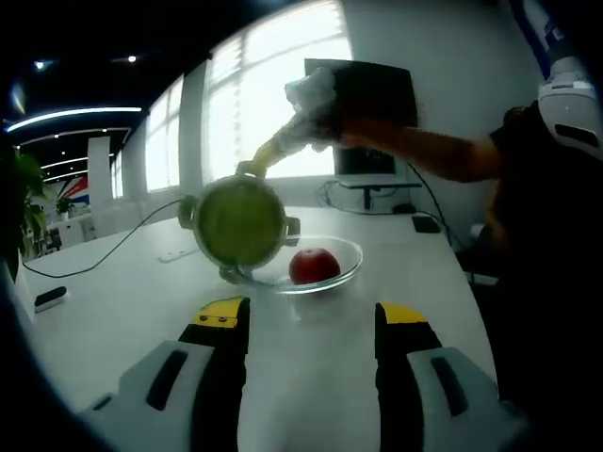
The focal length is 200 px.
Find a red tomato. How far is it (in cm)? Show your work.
Pixel: (313, 264)
Opposite edges: (289, 268), (337, 261)
Span in the image = sqrt((337 - 289)^2 + (268 - 261)^2) = 49 px
Real span ≈ 6.6 cm
Distance from the camera = focal length * real span / span in the image = 200 * 6.6 / 49 = 26.9 cm
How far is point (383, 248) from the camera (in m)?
0.42
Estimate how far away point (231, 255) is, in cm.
24.2
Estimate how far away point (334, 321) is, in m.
0.21
